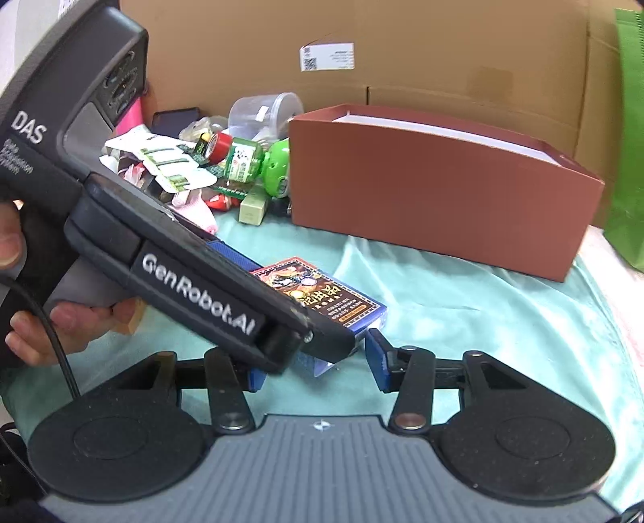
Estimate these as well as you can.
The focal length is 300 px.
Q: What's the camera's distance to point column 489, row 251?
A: 0.234 m
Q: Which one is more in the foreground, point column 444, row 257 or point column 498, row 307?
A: point column 498, row 307
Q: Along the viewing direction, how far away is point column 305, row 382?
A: 0.155 m
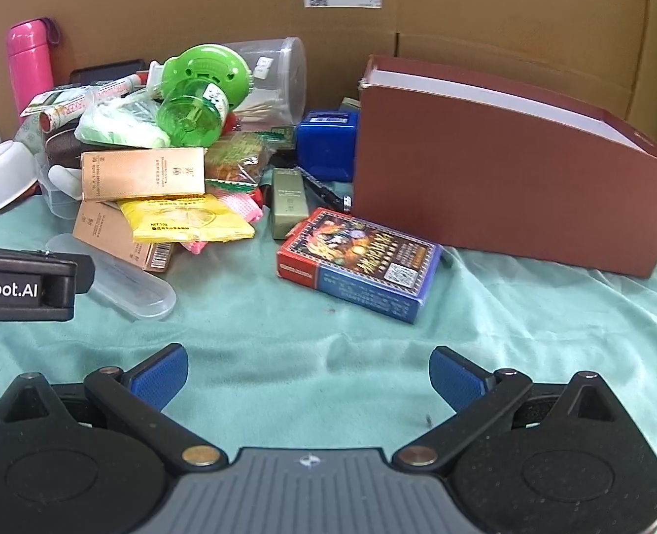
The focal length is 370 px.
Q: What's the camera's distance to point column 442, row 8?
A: 0.300 m
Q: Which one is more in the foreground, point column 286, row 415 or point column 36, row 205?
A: point column 286, row 415
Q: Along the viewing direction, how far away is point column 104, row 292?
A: 0.187 m
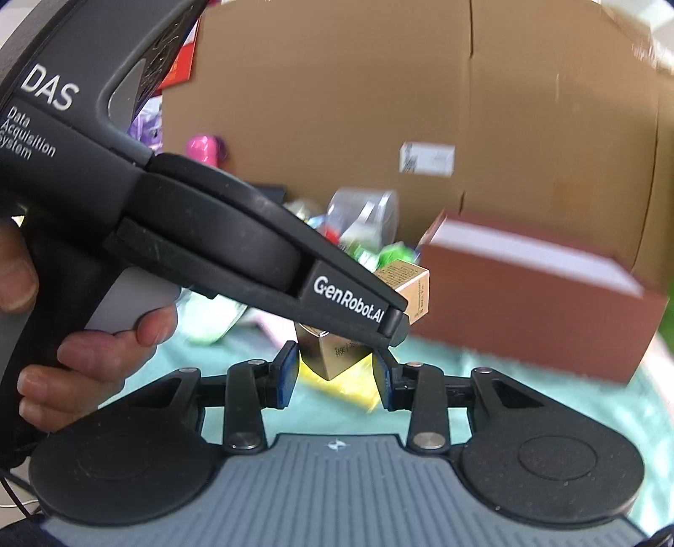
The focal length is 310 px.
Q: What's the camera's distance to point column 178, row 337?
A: 0.280 m
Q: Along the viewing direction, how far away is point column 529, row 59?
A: 0.306 m
